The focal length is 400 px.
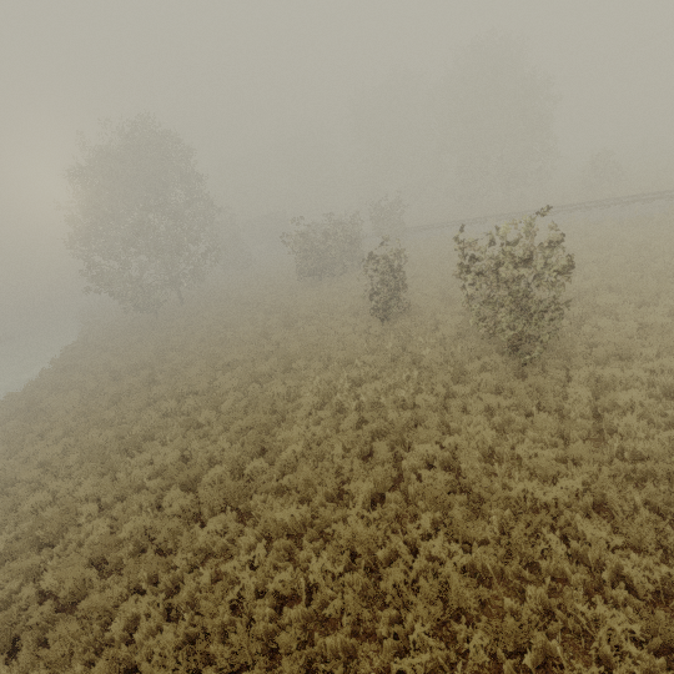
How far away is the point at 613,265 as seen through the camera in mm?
15410

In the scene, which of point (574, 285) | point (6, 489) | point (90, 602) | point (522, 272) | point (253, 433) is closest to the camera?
point (90, 602)

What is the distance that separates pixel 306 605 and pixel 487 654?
2791mm

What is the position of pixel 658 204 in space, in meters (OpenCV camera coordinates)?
(17.03, -7.00, 21.14)

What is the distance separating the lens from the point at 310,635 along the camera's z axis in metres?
5.86

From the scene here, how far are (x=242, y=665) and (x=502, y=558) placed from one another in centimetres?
414

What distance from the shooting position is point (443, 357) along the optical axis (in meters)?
12.4

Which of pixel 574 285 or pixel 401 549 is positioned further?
pixel 574 285

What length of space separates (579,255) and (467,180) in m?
22.9

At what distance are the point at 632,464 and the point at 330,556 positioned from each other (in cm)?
561

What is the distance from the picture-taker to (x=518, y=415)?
8929 mm

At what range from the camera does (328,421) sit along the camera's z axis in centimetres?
1075

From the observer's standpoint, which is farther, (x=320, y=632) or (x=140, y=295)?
(x=140, y=295)

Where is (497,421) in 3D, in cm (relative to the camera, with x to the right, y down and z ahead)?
(363, 191, 892)

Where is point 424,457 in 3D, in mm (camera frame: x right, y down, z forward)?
(1874, 2570, 8388)

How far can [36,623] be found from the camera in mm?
7569

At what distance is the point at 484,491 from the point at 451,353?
230 inches

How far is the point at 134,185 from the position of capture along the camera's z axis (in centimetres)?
3175

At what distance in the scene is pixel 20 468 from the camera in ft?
44.6

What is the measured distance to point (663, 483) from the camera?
617cm

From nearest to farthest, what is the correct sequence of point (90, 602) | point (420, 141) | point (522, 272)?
point (90, 602), point (522, 272), point (420, 141)

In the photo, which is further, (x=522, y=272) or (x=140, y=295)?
(x=140, y=295)
